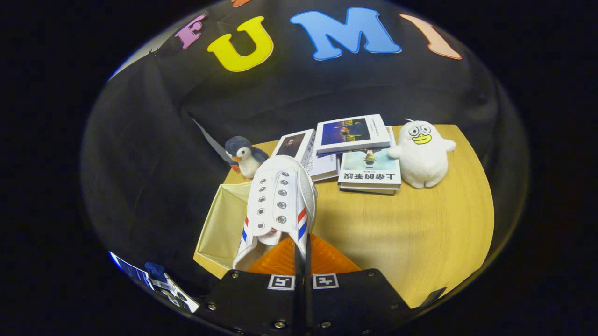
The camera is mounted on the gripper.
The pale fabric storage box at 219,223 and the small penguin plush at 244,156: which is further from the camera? The small penguin plush
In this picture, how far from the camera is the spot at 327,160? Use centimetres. Around 47.5cm
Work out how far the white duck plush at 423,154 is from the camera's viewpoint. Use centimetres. Around 28.7cm
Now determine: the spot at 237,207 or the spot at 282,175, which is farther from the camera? The spot at 237,207
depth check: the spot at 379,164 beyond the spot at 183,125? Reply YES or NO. NO
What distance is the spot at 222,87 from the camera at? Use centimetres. Around 61.2cm
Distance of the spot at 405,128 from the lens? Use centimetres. Around 33.2cm
